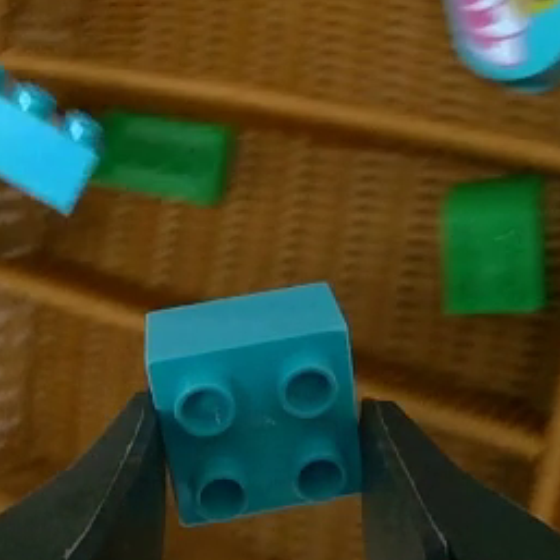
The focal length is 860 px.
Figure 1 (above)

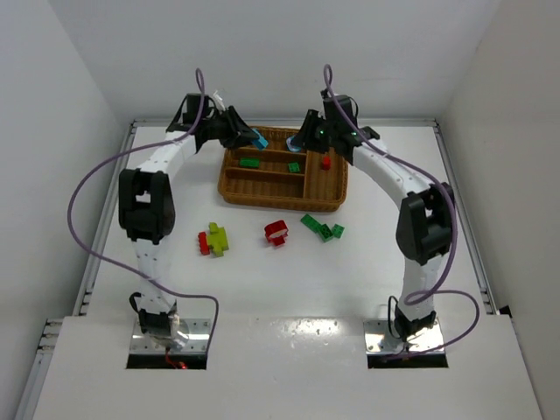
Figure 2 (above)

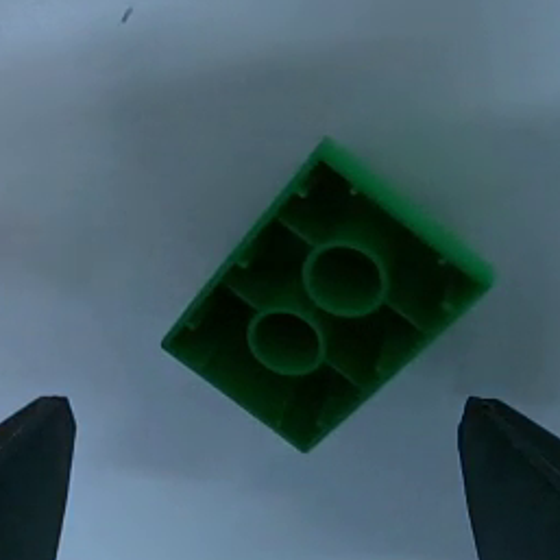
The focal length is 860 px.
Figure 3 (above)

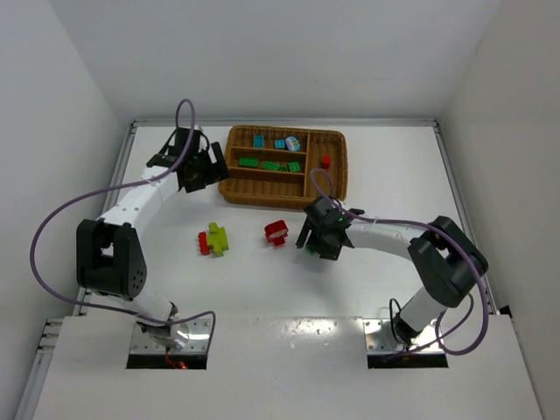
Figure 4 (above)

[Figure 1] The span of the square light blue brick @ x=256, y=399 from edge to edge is 3.1cm.
